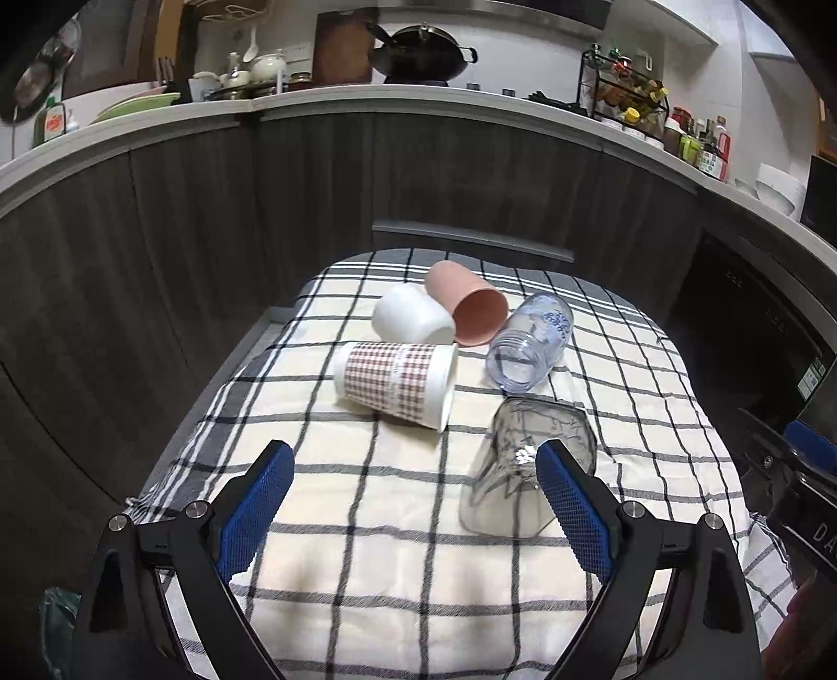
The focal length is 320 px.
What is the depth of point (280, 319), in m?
1.13
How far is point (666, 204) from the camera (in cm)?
64.3
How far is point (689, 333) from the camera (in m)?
0.71
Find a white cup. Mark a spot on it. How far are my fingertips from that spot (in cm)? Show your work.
Where the fingertips would meet: at (413, 438), depth ≈ 13.1 cm
White cup: at (405, 315), depth ≈ 30.3 cm
Forward = object depth − fingertip depth = 30.3 − 13.1 = 17.2 cm
Right of the fingertips ≈ -0.8 cm
Down from the fingertips ≈ -7.2 cm
Straight-line distance = √(forward² + right² + down²) = √(17.2² + (-0.8)² + (-7.2)²) = 18.7 cm
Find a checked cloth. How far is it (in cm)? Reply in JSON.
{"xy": [367, 579], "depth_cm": 16.8}
